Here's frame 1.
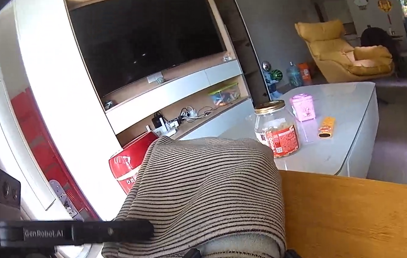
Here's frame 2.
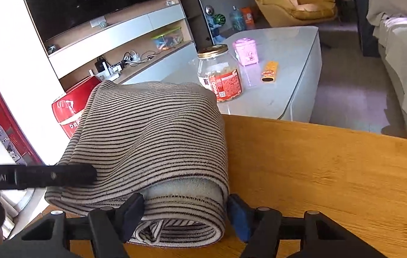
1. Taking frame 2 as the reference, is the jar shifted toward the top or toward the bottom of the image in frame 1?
Toward the bottom
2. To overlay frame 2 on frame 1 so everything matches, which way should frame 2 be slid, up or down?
Down
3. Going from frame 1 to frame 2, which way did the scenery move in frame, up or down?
Up
